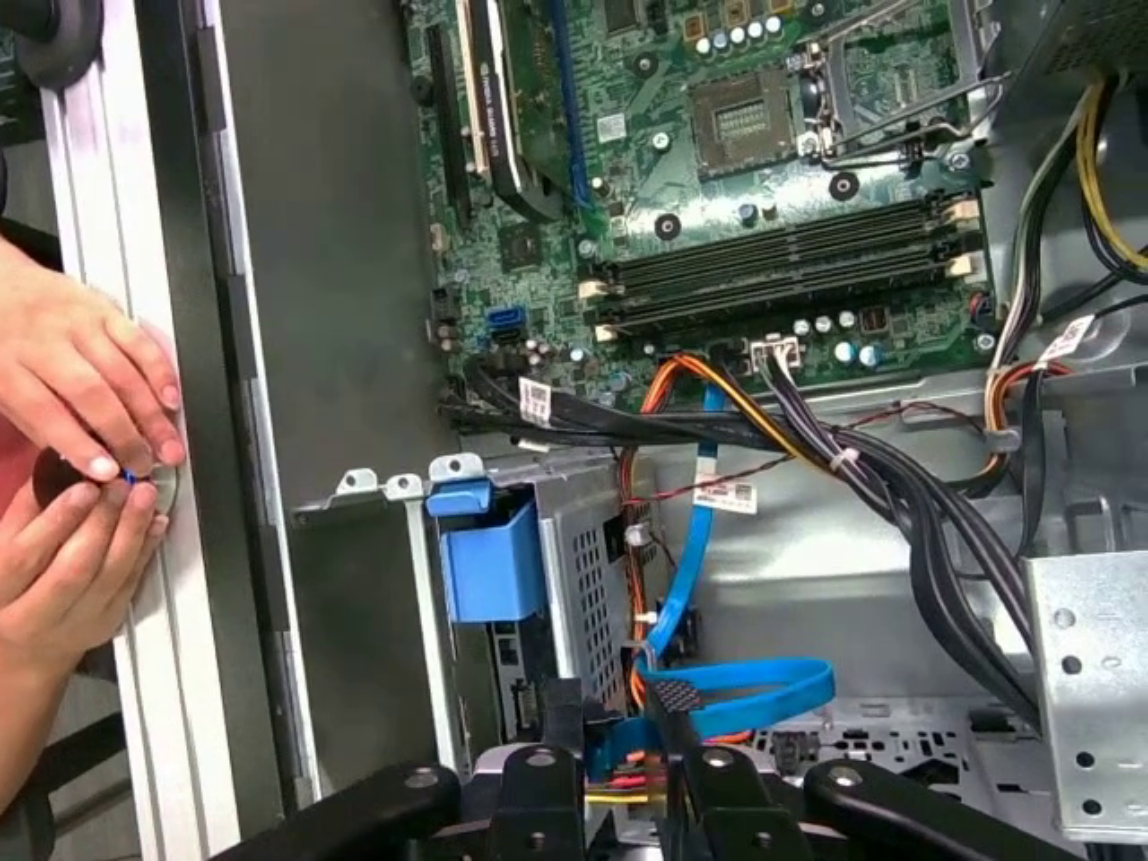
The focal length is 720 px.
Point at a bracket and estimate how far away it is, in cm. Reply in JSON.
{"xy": [487, 558], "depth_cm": 20.0}
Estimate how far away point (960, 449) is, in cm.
29.0
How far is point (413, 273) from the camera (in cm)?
34.1
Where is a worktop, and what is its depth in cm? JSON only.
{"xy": [266, 180], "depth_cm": 23.1}
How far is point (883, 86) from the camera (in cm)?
28.7
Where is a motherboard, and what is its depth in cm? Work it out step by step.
Location: (754, 160)
Edges: (429, 204), (978, 204)
Size in the image = 978 − 429 = 549 px
Real size ≈ 24.5 cm
Depth = focal length × real size / size in the image = 720 × 24.5 / 549 = 32.1 cm
